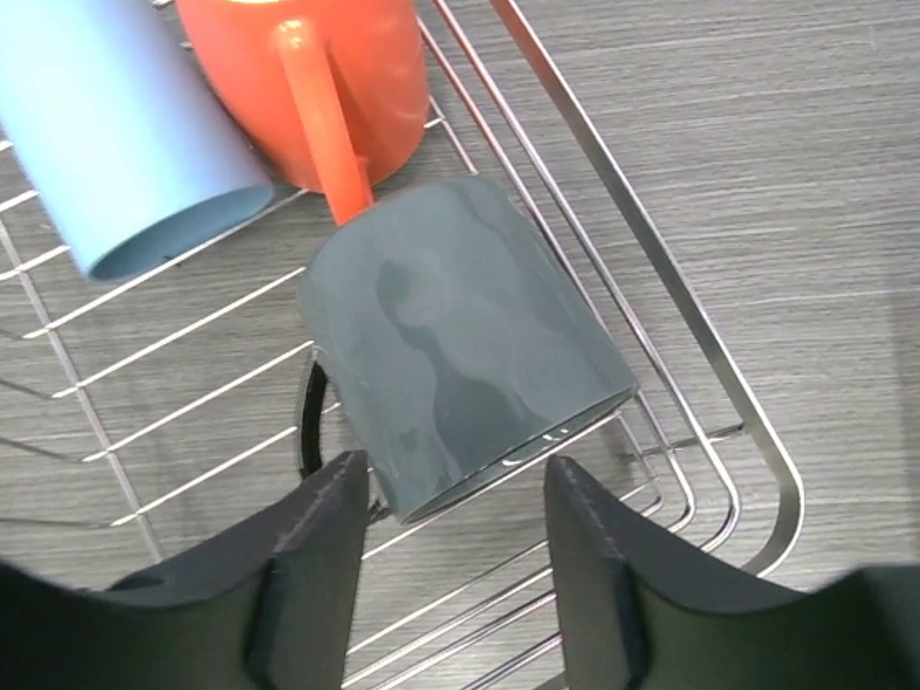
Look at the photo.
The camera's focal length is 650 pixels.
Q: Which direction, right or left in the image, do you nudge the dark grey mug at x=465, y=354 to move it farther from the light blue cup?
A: Right
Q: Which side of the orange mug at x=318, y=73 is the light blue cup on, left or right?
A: Left
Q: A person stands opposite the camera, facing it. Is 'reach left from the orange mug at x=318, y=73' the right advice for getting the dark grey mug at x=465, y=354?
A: Yes
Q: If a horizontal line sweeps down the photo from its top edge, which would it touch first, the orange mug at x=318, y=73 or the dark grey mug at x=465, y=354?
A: The orange mug
